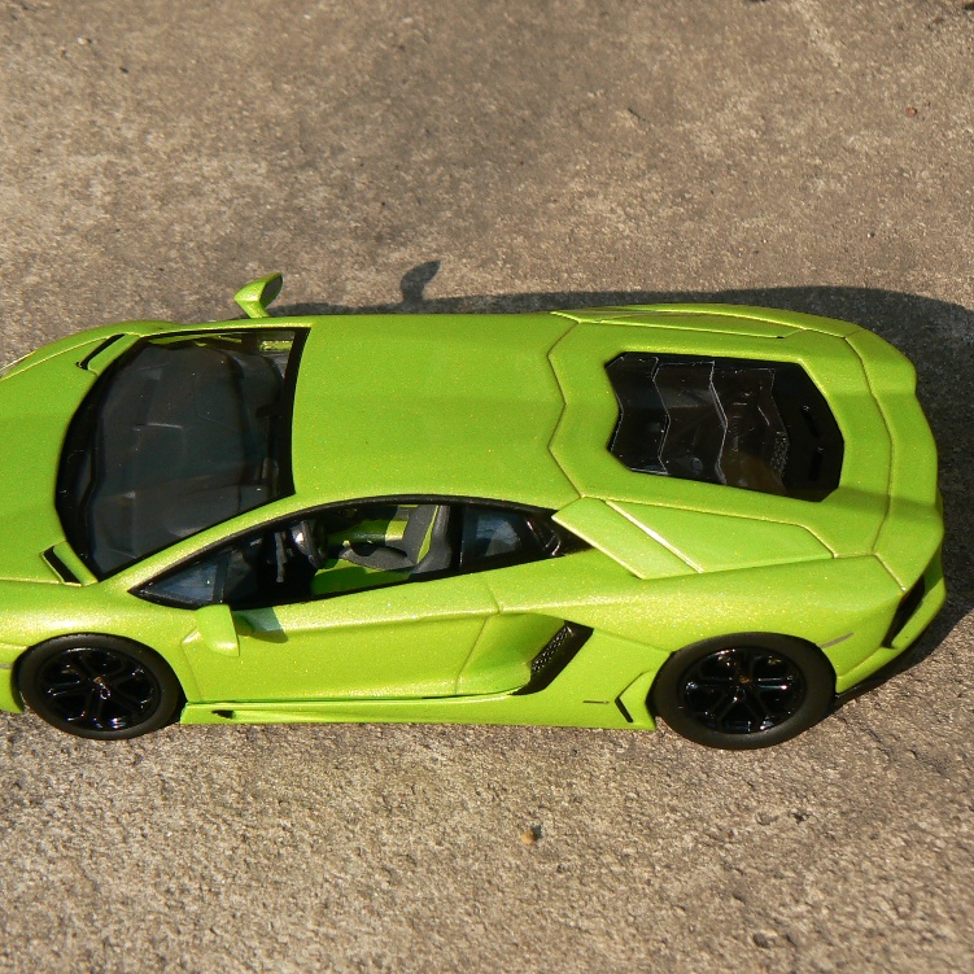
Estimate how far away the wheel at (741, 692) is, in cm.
43.1
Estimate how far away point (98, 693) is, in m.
0.43
